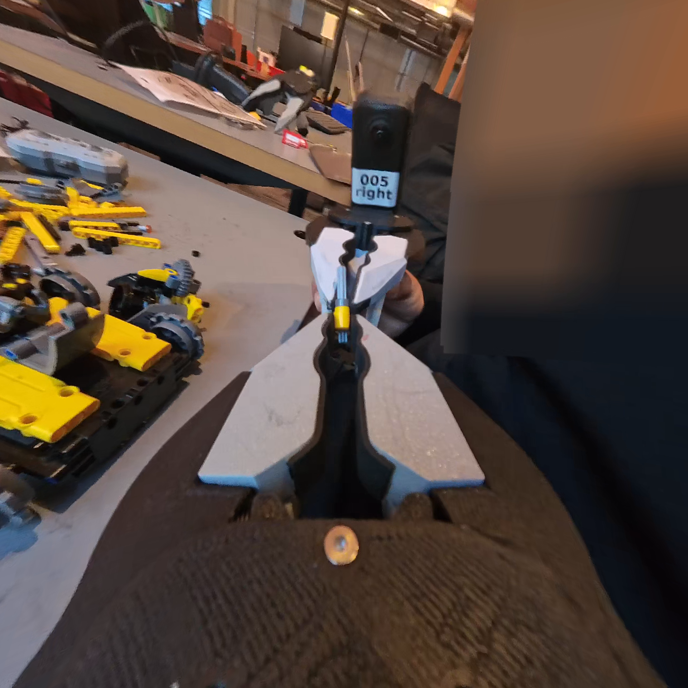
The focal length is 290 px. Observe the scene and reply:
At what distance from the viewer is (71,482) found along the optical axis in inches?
5.58

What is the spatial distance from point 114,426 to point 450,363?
20.0 cm

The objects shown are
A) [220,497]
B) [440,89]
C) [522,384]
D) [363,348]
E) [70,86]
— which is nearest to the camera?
[220,497]

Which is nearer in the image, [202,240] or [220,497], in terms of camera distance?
[220,497]

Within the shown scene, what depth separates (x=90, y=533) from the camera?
5.16 inches

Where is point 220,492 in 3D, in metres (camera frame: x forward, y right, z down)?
(0.062, -0.027, 0.032)

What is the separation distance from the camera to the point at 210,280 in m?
0.302

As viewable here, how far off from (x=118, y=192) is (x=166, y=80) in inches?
13.03

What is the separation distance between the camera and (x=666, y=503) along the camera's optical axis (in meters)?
0.103

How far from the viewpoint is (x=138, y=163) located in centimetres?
47.7

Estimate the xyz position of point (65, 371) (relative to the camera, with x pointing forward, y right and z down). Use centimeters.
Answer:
(14.9, -14.4, 1.4)

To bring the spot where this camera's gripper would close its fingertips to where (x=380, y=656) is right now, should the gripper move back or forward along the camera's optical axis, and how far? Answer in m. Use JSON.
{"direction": "back", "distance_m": 0.113}

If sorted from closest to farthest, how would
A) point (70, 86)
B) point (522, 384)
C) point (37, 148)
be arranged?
point (522, 384)
point (37, 148)
point (70, 86)

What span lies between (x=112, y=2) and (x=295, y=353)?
1.166 m

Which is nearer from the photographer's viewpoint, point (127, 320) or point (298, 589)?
point (298, 589)

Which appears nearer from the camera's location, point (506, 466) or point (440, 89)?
point (506, 466)

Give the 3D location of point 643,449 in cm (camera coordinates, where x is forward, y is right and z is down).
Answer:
(11.4, 11.8, 4.1)

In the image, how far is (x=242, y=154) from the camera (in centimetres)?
48.8

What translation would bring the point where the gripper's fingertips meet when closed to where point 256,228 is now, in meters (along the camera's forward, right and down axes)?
(0.282, -0.131, -0.158)

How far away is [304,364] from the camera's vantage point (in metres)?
0.097

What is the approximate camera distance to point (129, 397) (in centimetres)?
15.1

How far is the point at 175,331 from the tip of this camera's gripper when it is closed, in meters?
0.117

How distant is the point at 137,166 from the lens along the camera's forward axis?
0.464 metres

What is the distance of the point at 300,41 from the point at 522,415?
6.479 m

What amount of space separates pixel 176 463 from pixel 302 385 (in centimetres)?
3.8

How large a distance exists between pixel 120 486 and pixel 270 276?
25.5cm

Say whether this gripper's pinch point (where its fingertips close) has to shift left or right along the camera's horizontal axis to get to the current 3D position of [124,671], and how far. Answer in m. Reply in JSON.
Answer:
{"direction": "left", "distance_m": 0.028}
